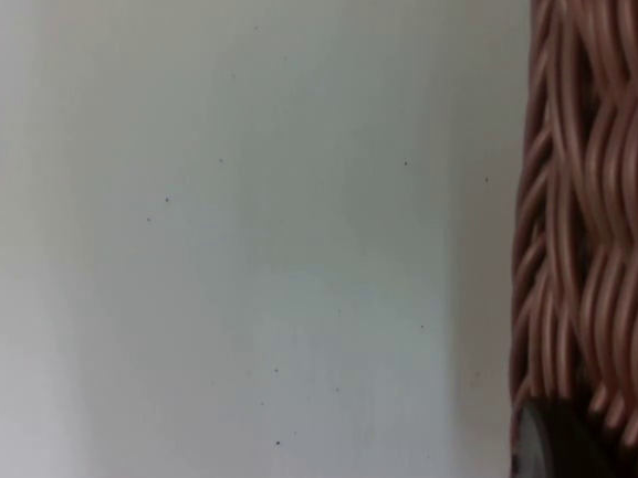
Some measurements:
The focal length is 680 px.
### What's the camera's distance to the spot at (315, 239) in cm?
24 centimetres

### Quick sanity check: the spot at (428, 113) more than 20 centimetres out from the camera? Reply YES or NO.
YES

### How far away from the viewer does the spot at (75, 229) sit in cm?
21 centimetres

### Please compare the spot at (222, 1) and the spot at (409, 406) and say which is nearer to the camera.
The spot at (222, 1)

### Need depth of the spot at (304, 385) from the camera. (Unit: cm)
24 centimetres

